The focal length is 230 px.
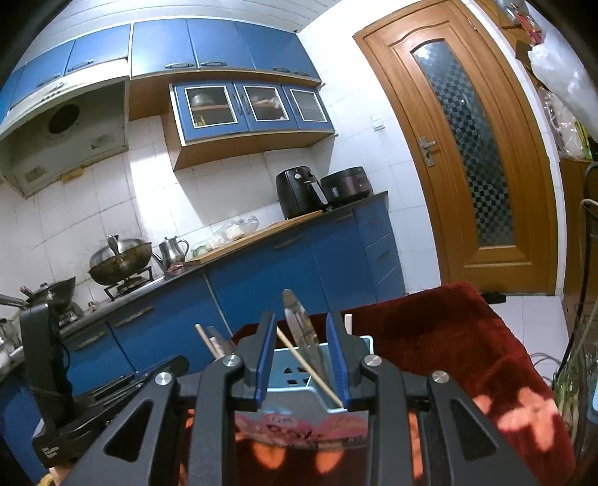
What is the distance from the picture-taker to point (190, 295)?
0.69 m

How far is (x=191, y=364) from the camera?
0.66m

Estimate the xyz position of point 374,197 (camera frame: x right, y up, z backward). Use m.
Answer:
(0.465, 0.385, -1.328)

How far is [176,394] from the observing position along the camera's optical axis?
6.1 centimetres

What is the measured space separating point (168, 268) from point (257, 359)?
1.12 m

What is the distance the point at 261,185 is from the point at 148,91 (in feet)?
3.13

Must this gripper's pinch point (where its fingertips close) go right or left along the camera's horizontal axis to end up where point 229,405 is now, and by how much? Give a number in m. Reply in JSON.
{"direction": "left", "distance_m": 0.024}

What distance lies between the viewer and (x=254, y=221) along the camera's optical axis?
1.15 m

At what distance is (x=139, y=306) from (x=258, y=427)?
0.58 metres

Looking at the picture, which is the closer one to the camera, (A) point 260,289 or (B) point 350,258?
(A) point 260,289

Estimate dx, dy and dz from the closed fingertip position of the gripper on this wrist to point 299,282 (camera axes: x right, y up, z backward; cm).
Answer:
(0.1, -6.2, -84.5)

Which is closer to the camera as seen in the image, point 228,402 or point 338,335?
point 228,402

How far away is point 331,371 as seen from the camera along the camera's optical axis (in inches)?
9.05

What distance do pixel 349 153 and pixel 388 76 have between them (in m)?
0.65

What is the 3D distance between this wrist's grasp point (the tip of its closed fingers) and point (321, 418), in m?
0.12

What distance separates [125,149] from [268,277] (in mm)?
1076

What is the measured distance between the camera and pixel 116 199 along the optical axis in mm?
893

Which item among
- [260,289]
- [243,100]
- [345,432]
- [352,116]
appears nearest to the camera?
[345,432]

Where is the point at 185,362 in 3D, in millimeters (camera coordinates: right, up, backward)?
(-111, -100, -188)

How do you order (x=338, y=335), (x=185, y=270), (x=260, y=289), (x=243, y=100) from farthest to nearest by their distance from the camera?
(x=243, y=100)
(x=260, y=289)
(x=185, y=270)
(x=338, y=335)

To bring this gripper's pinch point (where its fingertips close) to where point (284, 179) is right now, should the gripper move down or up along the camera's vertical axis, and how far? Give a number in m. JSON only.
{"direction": "up", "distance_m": 0.492}

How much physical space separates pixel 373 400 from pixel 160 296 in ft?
2.40

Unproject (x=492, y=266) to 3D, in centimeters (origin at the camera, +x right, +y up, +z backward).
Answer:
(116.2, -4.3, -102.1)

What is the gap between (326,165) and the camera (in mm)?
1686

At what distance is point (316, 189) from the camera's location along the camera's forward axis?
3.964 feet

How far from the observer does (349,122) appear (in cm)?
137.9

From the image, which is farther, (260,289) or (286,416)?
(260,289)
